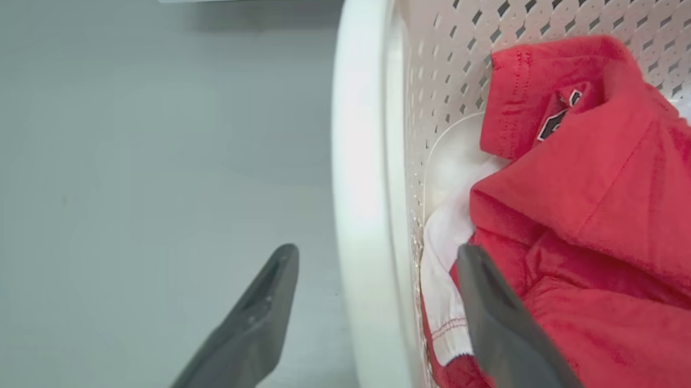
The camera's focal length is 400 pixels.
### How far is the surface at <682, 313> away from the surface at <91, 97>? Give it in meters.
0.354

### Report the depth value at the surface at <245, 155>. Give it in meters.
0.270

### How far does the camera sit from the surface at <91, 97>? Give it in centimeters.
29.0

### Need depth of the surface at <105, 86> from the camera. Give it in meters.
0.292

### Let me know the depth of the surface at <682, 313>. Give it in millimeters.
133

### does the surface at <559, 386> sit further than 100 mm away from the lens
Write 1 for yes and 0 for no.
0

